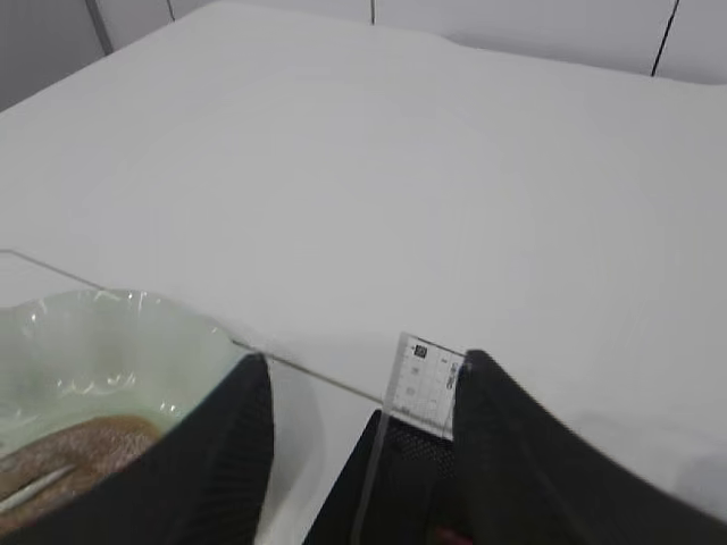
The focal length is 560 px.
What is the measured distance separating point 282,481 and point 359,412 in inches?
2.54

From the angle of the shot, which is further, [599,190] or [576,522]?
[599,190]

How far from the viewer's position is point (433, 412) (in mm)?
239

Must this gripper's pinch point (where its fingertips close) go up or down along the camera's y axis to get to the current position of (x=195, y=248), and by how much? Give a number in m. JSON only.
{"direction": "up", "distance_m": 0.028}

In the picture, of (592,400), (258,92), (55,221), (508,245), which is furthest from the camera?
(258,92)

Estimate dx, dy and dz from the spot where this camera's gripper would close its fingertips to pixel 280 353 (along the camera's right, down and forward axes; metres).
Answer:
(-0.062, 0.050, 0.288)

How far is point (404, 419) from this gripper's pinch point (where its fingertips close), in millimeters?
135

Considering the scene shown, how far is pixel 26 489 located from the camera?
272 mm

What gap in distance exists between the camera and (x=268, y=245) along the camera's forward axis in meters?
0.498

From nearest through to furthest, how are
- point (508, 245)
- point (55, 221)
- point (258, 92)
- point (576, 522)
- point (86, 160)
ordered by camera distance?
point (576, 522) → point (508, 245) → point (55, 221) → point (86, 160) → point (258, 92)

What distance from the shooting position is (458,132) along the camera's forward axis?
630 millimetres

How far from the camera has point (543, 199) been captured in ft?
1.758

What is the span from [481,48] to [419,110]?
0.229 meters

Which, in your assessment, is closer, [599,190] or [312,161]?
[599,190]

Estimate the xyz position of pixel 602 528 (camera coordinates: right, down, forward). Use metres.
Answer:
(0.026, 0.030, 0.061)

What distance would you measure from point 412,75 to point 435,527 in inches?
22.89

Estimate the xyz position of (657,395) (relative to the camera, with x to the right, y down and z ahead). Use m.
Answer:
(0.195, 0.097, 0.376)

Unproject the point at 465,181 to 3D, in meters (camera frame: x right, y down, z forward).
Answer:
(0.100, -0.070, 0.561)

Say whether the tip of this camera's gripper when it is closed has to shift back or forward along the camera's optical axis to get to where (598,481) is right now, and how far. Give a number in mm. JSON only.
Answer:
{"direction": "back", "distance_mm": 49}

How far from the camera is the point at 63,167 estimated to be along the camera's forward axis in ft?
1.966

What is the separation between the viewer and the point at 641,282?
453mm

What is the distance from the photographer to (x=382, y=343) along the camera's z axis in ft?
1.354

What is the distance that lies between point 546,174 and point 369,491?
39.3 cm

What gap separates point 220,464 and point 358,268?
39.3 centimetres

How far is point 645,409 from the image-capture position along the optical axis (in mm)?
368

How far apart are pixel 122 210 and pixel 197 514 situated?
0.524 meters
